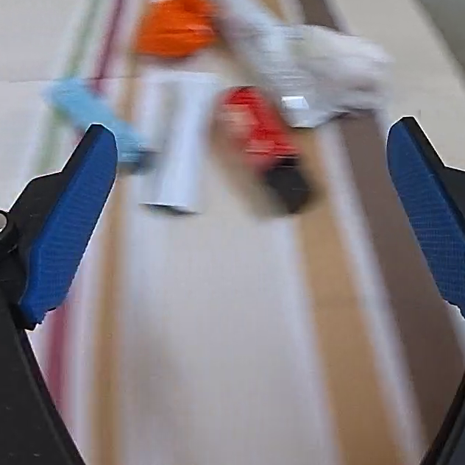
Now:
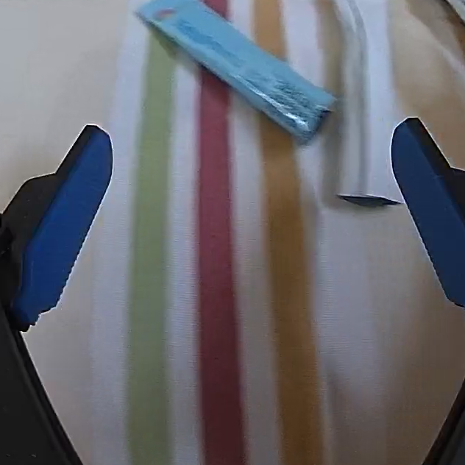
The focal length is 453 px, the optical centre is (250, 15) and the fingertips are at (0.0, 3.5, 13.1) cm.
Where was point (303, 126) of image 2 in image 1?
[128, 162]
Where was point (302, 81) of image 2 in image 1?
[138, 136]
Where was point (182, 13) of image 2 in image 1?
[72, 94]
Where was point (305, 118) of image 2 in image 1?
[131, 157]
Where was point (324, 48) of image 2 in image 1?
[158, 115]
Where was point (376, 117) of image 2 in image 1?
[175, 157]
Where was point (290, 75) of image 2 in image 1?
[131, 132]
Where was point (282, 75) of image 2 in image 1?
[126, 132]
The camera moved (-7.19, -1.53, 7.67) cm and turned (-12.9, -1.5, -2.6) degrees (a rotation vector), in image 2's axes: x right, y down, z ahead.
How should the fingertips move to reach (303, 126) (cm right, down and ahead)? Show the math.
Same point in image 1: (128, 162)
Lens distortion: too large to triangulate
Depth by eye ≈ 14.0 cm
Right of the camera = (x - centre x) · depth / focal length = (303 - 250) · 14.0 / 453 = 1.6 cm
Down from the camera = (y - centre y) · depth / focal length = (126 - 15) · 14.0 / 453 = 3.4 cm
Offset = (right, down, depth) - fingertips = (1.6, 3.4, 14.0) - (0.0, 3.5, 13.1) = (1.6, -0.1, 0.9) cm
Between the fingers? maybe
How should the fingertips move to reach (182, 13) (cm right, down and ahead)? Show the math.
Same point in image 1: (72, 94)
Lens distortion: too large to triangulate
Depth by eye ≈ 17.5 cm
Right of the camera = (x - centre x) · depth / focal length = (182 - 250) · 17.5 / 453 = -2.6 cm
Down from the camera = (y - centre y) · depth / focal length = (13 - 15) · 17.5 / 453 = -0.1 cm
Offset = (right, down, depth) - fingertips = (-2.6, -0.1, 17.5) - (0.0, 3.5, 13.1) = (-2.6, -3.6, 4.4) cm
Between the fingers? no
